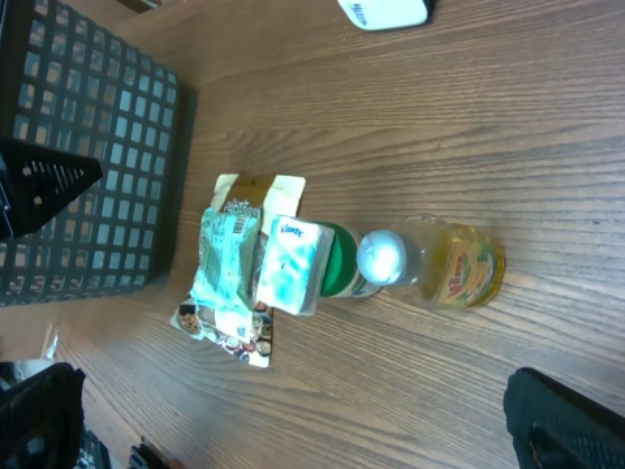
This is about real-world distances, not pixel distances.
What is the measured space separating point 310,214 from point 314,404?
20.8 centimetres

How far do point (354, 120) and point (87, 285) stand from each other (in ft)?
1.312

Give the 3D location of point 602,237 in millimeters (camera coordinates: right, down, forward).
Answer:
(209, 2, 307)

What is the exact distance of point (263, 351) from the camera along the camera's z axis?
1.619 ft

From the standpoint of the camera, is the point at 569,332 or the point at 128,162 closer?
the point at 569,332

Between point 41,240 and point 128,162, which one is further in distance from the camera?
point 128,162

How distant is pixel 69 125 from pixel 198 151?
18.6cm

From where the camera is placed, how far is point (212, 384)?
0.560m

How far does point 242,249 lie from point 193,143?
0.837 ft

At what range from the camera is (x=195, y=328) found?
0.539m

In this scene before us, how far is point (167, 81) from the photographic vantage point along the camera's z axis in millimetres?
608

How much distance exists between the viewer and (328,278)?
1.161ft

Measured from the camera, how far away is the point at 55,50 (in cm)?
48.4

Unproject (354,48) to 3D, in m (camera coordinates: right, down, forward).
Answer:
(0.047, -0.208, 0.473)

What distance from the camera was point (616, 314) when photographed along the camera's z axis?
0.296 meters

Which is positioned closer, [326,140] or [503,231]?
[503,231]

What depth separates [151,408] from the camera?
2.108 feet

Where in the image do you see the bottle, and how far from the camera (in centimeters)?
[452, 261], 26.5 centimeters
